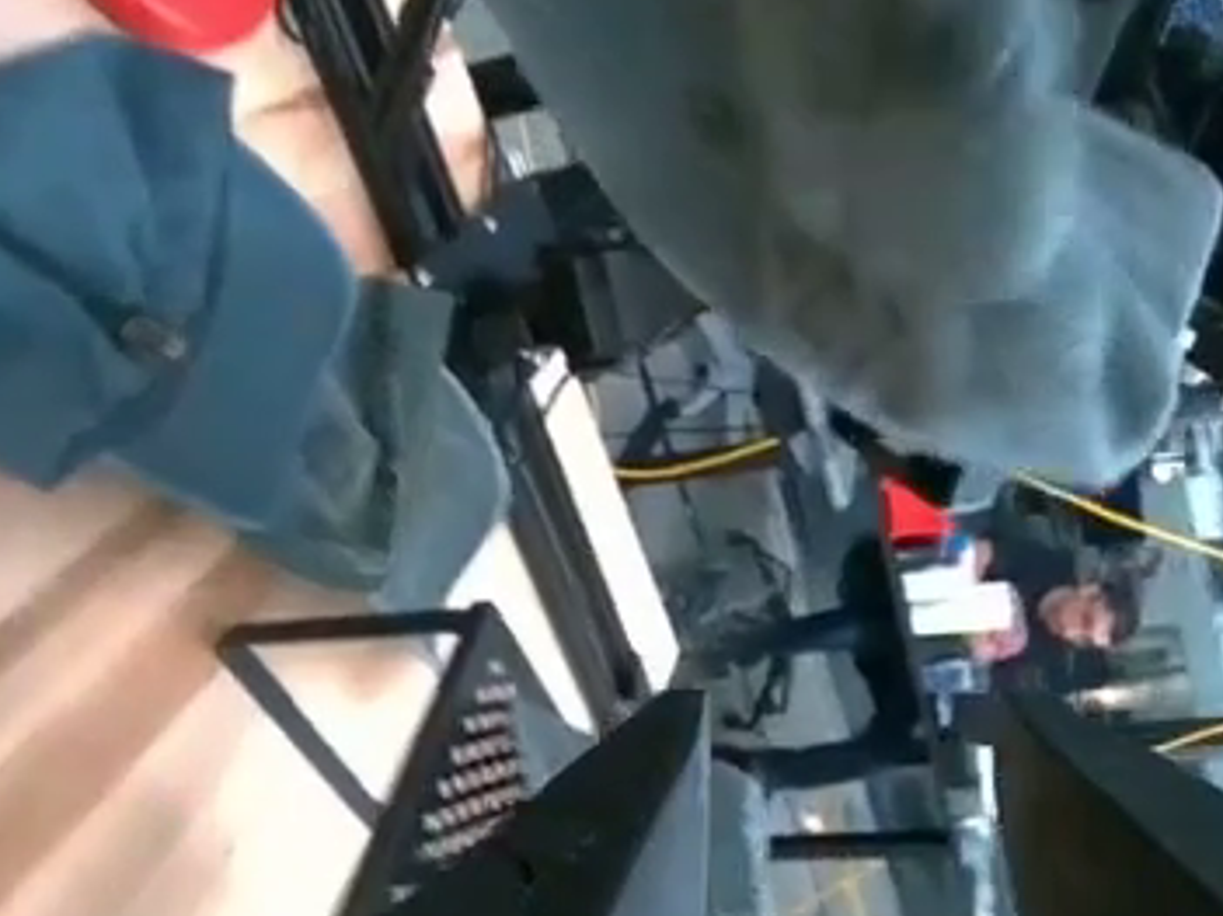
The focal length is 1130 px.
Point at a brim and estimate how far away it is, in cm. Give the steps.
Location: (217, 454)
Edge pixels: (191, 504), (305, 205)
Apparent size = sqrt((305 - 191)^2 + (504 - 205)^2) = 320 px
Real size: about 15.8 cm
Distance = focal length * real size / apparent size = 1130 * 15.8 / 320 = 55.8 cm
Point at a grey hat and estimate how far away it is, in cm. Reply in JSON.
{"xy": [106, 308], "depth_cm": 48.6}
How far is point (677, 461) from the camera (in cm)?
307.9
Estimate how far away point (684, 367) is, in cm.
371.9
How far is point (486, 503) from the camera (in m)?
0.741
